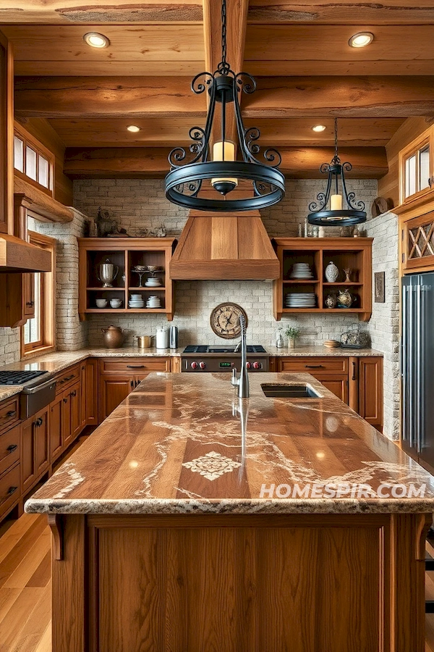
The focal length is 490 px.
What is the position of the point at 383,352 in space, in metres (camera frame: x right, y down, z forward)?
(1.89, 0.30, 5.55)

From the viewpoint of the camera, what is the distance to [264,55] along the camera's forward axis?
3.66 metres

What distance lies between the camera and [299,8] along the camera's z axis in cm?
267

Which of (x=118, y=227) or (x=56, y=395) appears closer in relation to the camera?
(x=56, y=395)

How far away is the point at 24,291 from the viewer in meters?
3.79

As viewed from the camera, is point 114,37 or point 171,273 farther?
point 171,273

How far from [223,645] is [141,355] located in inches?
160

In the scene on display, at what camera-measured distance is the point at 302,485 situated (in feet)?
5.07

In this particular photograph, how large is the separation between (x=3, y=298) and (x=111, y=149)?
8.99ft

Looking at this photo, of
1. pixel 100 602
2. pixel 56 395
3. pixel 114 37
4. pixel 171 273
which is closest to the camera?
pixel 100 602

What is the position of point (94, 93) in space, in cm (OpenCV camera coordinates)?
(-101, -191, 401)

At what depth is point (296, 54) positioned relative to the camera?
11.9ft

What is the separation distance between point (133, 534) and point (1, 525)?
2184 mm

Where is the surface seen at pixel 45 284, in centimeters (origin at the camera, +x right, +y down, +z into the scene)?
(-196, -48, 558)

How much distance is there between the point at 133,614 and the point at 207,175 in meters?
1.45

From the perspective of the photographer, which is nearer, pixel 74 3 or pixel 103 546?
pixel 103 546

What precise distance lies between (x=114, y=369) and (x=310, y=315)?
2567 millimetres

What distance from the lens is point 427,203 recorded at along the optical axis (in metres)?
4.40

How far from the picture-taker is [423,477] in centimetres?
165

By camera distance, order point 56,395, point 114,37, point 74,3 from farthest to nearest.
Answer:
point 56,395 → point 114,37 → point 74,3

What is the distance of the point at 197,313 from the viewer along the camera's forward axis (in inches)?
248

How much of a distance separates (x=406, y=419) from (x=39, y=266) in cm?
363

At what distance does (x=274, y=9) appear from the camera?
2686 millimetres
